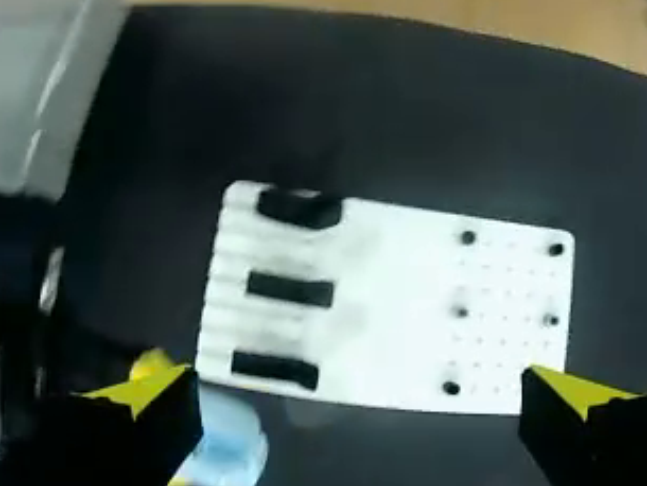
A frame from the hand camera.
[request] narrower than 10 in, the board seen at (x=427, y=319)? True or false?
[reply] true
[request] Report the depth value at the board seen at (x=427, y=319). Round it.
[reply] 34 cm
